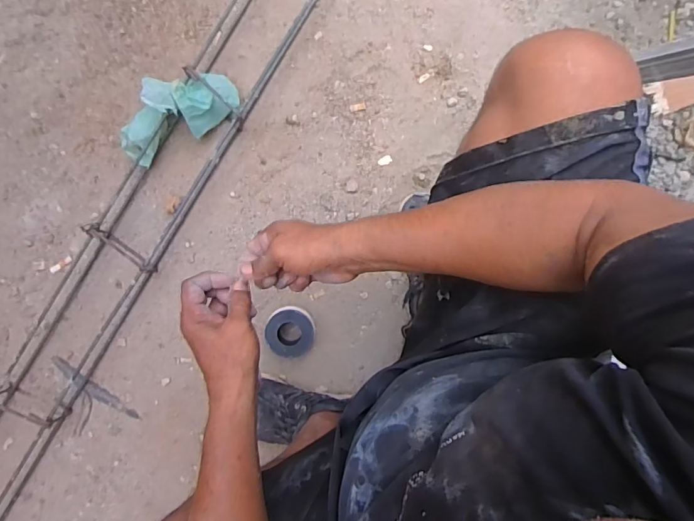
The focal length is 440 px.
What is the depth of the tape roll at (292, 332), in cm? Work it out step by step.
Edge pixels: (289, 306), (289, 358)
Physical span ≈ 9.1 cm
Span in pixels = 358 - 306 = 52 px
Distance from the camera = focal length * physical span / span in pixels = 440 * 9.1 / 52 = 77.0 cm
